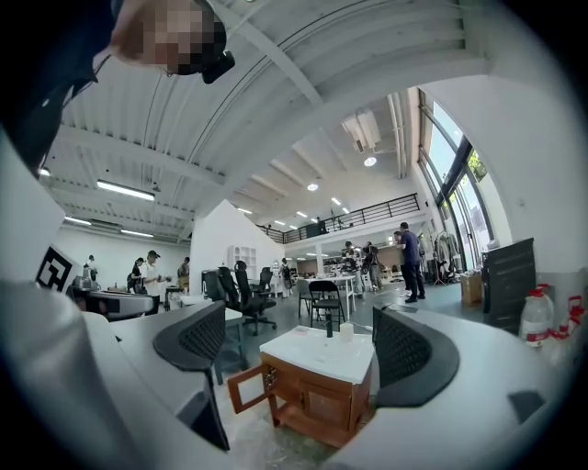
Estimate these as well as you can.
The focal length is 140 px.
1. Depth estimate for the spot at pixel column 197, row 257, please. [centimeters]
Approx. 279.5 cm.
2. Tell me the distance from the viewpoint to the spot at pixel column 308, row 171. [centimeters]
Approx. 640.2 cm.
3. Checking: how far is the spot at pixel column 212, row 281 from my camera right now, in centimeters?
Approx. 247.8 cm.
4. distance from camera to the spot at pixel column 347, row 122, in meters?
Approx. 3.390 m.
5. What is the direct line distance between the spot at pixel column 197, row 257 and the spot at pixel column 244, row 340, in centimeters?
Approx. 217.9 cm.
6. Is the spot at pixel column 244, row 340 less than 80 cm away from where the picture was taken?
No.
